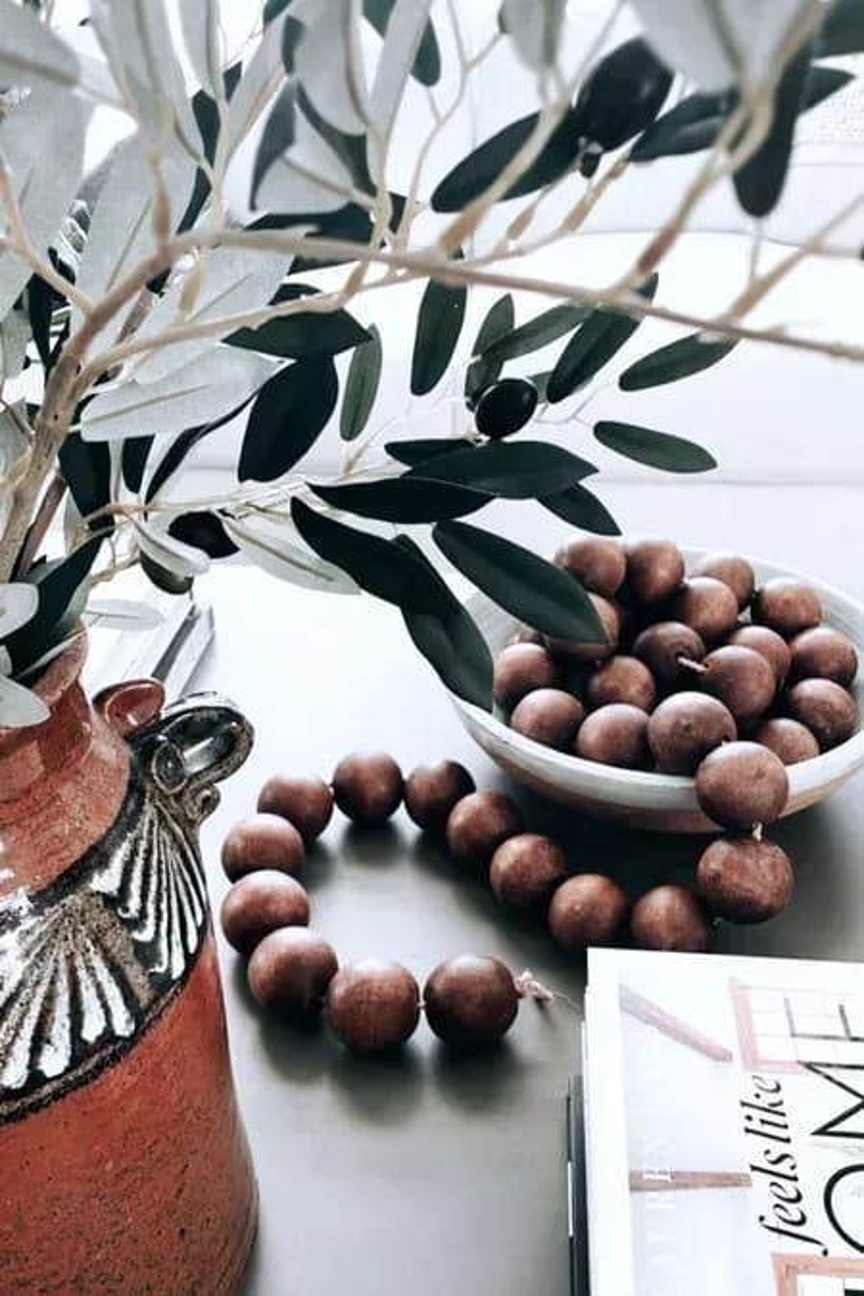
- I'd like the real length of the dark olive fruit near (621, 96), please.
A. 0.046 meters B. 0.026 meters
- B. 0.026 meters
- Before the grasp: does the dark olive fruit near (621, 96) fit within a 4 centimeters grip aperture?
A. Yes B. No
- A. Yes
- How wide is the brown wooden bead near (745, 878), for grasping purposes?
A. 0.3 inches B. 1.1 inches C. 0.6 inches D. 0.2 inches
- B. 1.1 inches
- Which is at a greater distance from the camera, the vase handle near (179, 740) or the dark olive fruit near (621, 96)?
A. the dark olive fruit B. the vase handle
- B. the vase handle
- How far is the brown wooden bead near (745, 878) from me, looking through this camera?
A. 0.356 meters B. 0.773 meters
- B. 0.773 meters
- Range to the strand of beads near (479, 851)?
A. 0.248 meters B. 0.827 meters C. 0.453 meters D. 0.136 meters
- B. 0.827 meters
